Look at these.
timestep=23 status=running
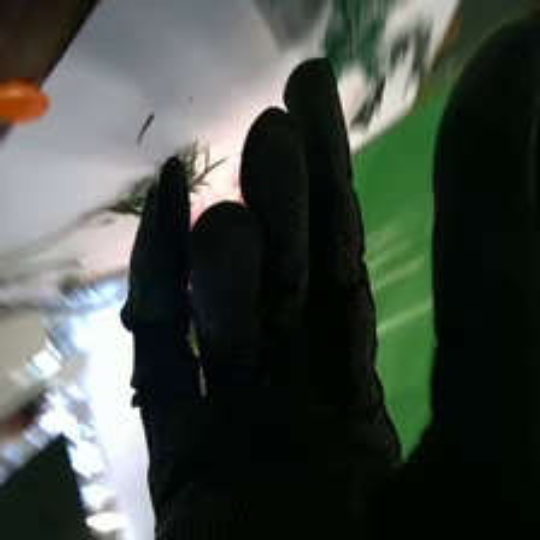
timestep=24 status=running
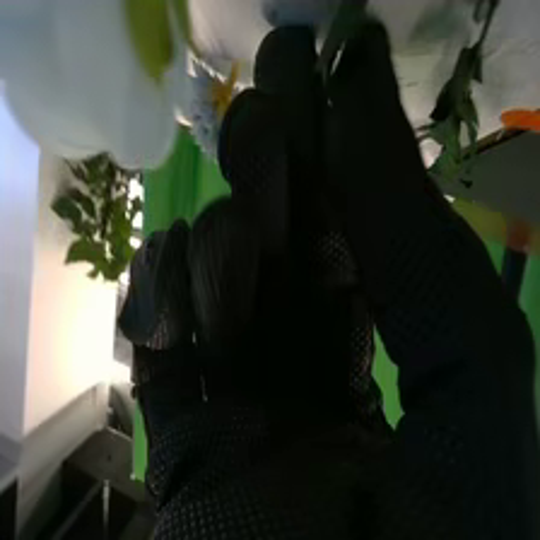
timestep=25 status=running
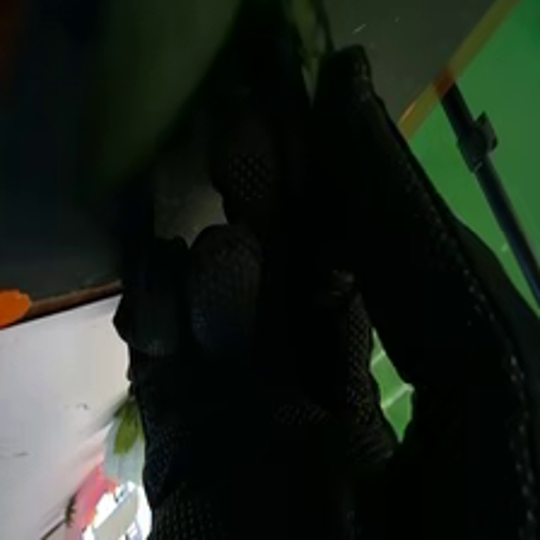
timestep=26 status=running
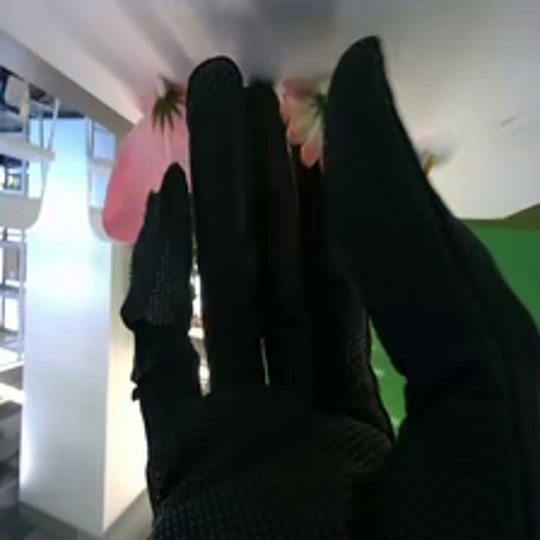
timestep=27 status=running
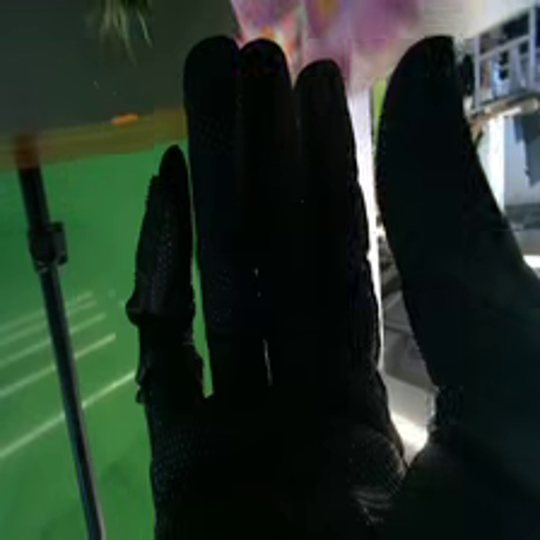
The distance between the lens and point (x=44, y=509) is 97.7 centimeters.
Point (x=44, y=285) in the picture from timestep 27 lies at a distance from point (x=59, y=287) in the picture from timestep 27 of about 1.5 centimeters.
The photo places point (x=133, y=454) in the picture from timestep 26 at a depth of 294.4 centimeters.
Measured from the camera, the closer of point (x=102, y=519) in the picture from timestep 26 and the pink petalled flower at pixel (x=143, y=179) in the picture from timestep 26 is the pink petalled flower at pixel (x=143, y=179) in the picture from timestep 26.
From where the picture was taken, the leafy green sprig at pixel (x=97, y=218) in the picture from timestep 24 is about 270.7 centimeters away.
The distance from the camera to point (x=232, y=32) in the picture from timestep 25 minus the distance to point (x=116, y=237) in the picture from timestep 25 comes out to -2.1 centimeters.
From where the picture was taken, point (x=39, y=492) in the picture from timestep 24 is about 256.8 centimeters away.
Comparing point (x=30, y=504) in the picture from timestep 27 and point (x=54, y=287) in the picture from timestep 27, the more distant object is point (x=30, y=504) in the picture from timestep 27.
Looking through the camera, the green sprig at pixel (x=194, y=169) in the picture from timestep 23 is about 17.6 centimeters away.
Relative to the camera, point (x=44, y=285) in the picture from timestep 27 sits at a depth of 34.6 centimeters.
